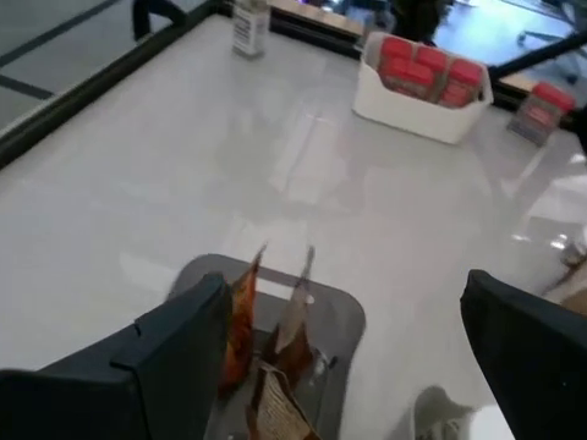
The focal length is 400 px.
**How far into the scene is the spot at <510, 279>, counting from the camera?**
Maybe 448 mm.

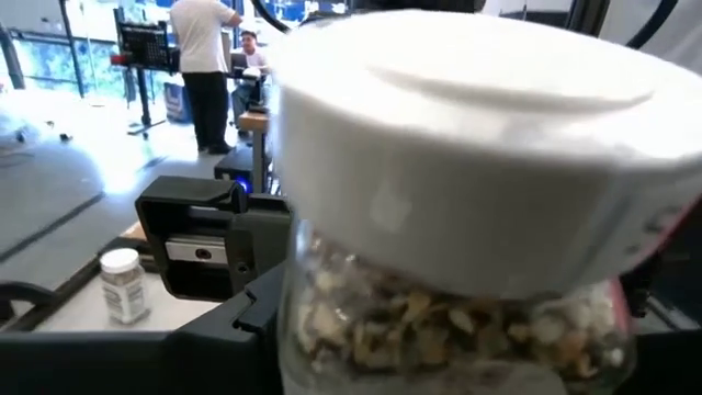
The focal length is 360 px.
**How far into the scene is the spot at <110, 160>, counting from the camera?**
Maybe 3137 mm.

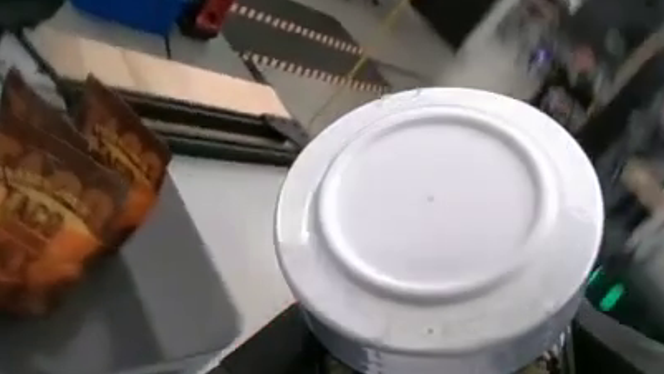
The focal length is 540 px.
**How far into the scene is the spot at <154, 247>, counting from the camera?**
Maybe 405 mm.

